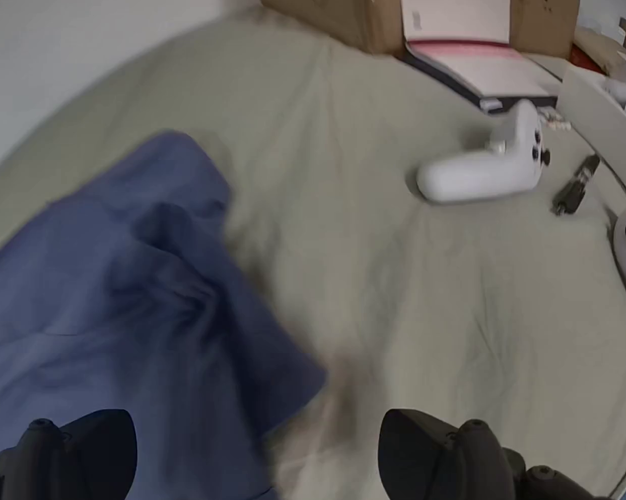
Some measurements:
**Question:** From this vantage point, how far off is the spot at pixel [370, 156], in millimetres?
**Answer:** 215 mm

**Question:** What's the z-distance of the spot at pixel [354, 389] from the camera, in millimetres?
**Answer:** 132 mm

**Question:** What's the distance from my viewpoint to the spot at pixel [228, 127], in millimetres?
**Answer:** 261 mm

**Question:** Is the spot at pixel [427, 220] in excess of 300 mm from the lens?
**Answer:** no

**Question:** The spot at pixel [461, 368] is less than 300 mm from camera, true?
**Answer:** yes

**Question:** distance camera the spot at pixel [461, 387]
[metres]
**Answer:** 0.127 m

